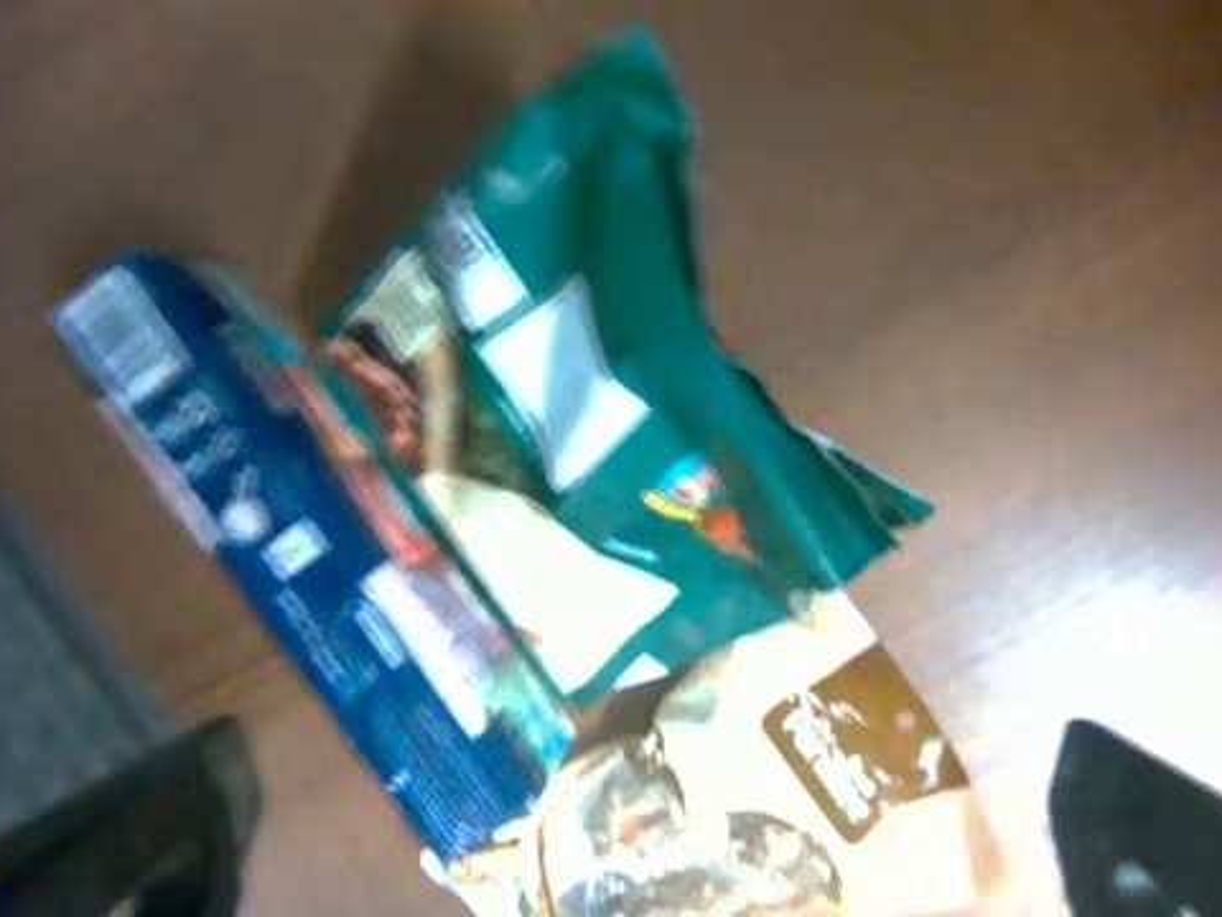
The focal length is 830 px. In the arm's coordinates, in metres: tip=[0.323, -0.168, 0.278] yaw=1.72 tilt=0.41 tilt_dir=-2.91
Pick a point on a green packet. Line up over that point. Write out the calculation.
Green packet: pixel (655, 518)
Spot straight below the gripper: (680, 540)
Error right in the picture ≈ -0.009 m
Error up in the picture ≈ 0.009 m
Picture right, in the arm's axes = (cos(yaw), sin(yaw)) = (cos(1.72), sin(1.72)) = (-0.149, 0.989)
Picture up, in the arm's axes = (-sin(yaw), cos(yaw)) = (-0.989, -0.149)
Move = error right × picture right + error up × picture up = -0.009 × (-0.149, 0.989) + 0.009 × (-0.989, -0.149) = (-0.008, -0.010) m
Target = tip + move = (0.323, -0.168) + (-0.008, -0.010) = (0.315, -0.178) m
Length of the move = √((-0.008)² + (-0.010)²) = 0.013 m
Lined up before moving (within 0.02 m)? 0.013 < 0.02, so yes
